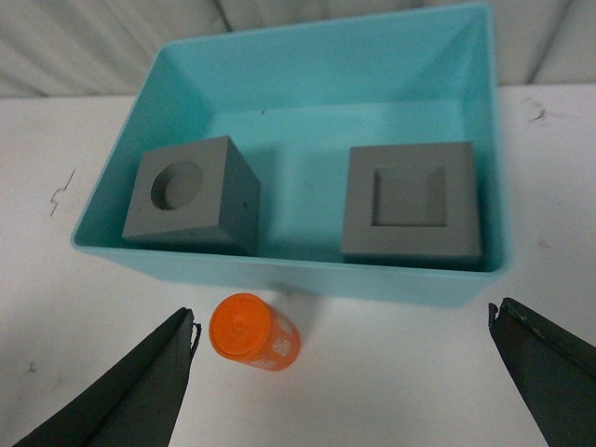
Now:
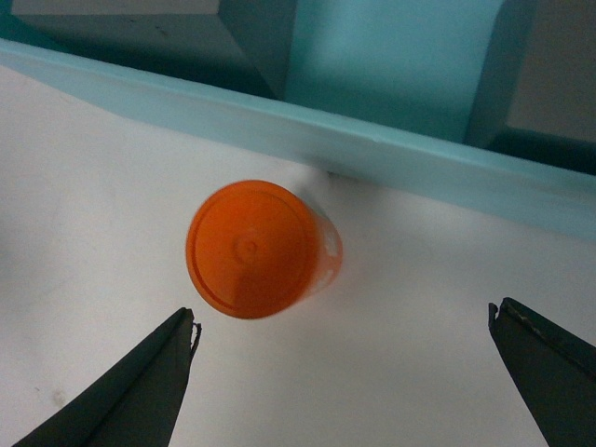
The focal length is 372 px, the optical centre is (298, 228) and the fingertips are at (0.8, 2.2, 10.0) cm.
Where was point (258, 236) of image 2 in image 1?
[243, 318]
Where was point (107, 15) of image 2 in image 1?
[167, 231]
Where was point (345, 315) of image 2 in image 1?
[305, 379]
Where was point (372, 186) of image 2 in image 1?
[312, 297]
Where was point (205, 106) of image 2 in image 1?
[214, 263]
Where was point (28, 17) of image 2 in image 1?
[129, 237]
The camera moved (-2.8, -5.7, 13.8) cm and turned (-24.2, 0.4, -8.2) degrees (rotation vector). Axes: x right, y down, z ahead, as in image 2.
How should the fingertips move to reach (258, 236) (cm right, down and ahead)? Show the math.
In image 1: (243, 318)
Lens distortion: small
Without the rotation = (243, 318) rotated by (24.2, -0.4, 8.2) degrees = (240, 150)
Shift in y = 150 − 236 = -86 px
Pixels from centre = 150 − 228 = -78 px
Depth = (focal length × move down − pixels from centre × move ahead) / shift = (372 × (-5.7) − (-78) × 13.8) / (-86) = (-2120.4 − (-1076.4)) / (-86) = -1044 / (-86) = 12.1 cm
Right of the camera = (x − centre x) × depth / focal length = (258 − 298) × 12.1 / 372 = -1.3 cm
Down from the camera = (y − centre y) × depth / focal length = (236 − 228) × 12.1 / 372 = 0.3 cm
From the fingertips = (right, down, depth) − fingertips = (-1.3, 0.3, 12.1) − (0.8, 2.2, 10.0) = (-2.1, -1.9, 2.1) cm
If I closed now, would that point be between the fingertips? no
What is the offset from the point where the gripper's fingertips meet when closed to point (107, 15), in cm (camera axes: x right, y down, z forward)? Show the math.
In image 1: (167, 231)
Lens distortion: small
Without the rotation = (167, 231) rotated by (24.2, -0.4, 8.2) degrees = (163, 43)
Shift in x = 163 − 107 = 56 px
Pixels from centre = 163 − 298 = -135 px
Depth = (focal length × move right − pixels from centre × move ahead) / shift = (372 × (-2.8) − (-135) × 13.8) / 56 = (-1041.6 − (-1863)) / 56 = 821.4 / 56 = 14.7 cm
Right of the camera ≈ -7.7 cm
Down from the camera ≈ -8.6 cm
From the fingertips = (right, down, depth) − fingertips = (-7.7, -8.6, 14.7) − (0.8, 2.2, 10.0) = (-8.5, -10.8, 4.7) cm
If I closed now, would that point be between the fingertips? no
